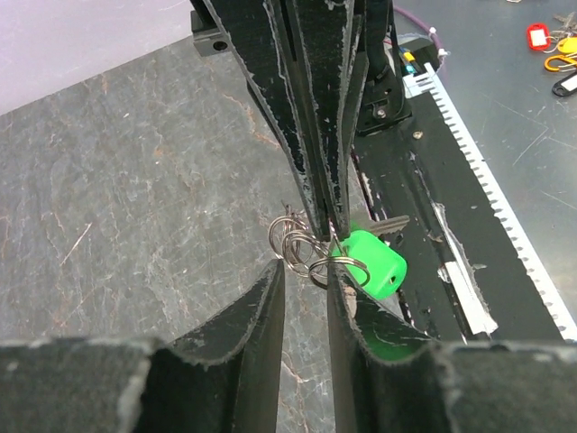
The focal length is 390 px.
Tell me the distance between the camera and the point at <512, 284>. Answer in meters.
0.334 metres
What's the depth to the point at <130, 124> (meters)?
0.640 metres
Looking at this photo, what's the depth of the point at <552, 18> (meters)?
0.462 metres
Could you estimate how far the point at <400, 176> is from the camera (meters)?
0.428 metres
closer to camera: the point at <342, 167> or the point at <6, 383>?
the point at <6, 383>
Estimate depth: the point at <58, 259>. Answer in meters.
0.543 metres
